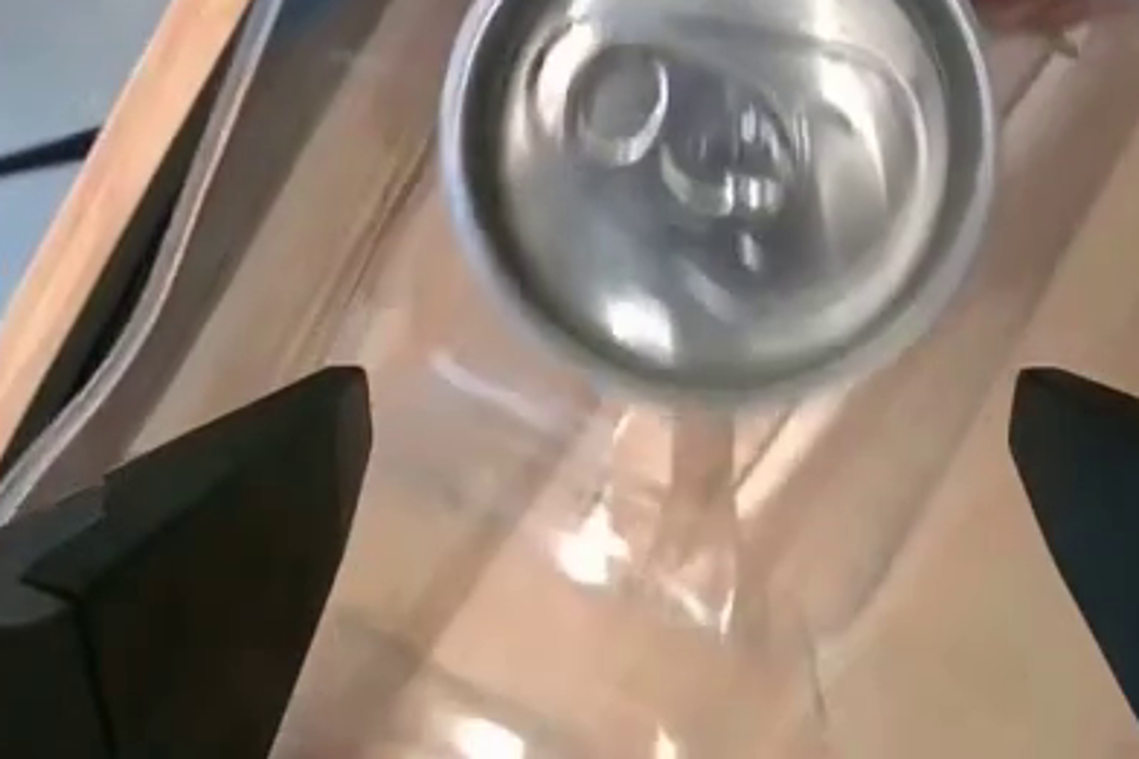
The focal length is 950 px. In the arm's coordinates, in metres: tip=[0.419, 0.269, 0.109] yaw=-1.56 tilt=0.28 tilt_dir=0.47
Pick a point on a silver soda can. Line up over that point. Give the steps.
Silver soda can: pixel (719, 129)
Going straight down, the gripper lands at: (706, 413)
Error right in the picture ≈ 0.001 m
Error up in the picture ≈ 0.032 m
Picture right, in the arm's axes = (cos(yaw), sin(yaw)) = (cos(-1.56), sin(-1.56)) = (0.011, -1.000)
Picture up, in the arm's axes = (-sin(yaw), cos(yaw)) = (1.000, 0.011)
Move = error right * picture right + error up * picture up = 0.001 * (0.011, -1.000) + 0.032 * (1.000, 0.011) = (0.032, -0.001) m
Target = tip + move = (0.419, 0.269) + (0.032, -0.001) = (0.451, 0.268) m
Distance to move = sqrt(0.032^2 + (-0.001)^2) = 0.032 m
Lined up before the move (within 0.02 m)? 0.032 >= 0.02, so no
